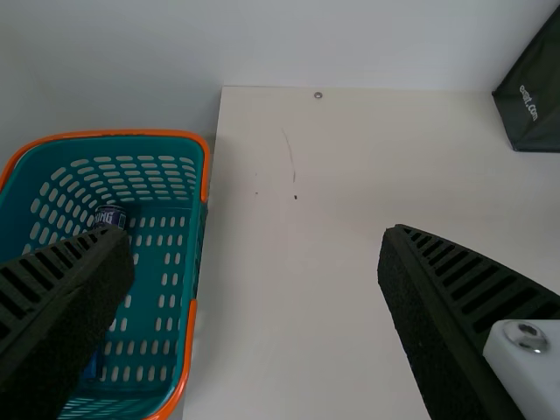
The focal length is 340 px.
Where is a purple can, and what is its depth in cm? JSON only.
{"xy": [108, 214], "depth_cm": 57.7}
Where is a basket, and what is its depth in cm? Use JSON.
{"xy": [150, 172], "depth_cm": 56.6}
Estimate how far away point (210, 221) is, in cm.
48.2
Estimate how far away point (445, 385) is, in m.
0.070
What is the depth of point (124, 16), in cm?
48.6
